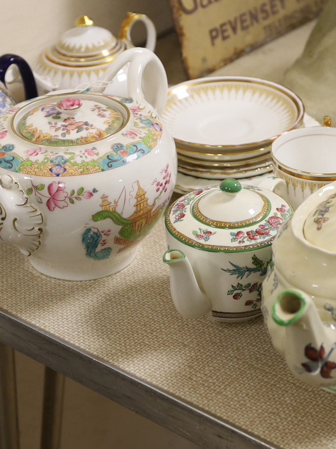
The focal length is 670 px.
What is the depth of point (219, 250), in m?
0.651
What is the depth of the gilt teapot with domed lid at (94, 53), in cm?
98.5
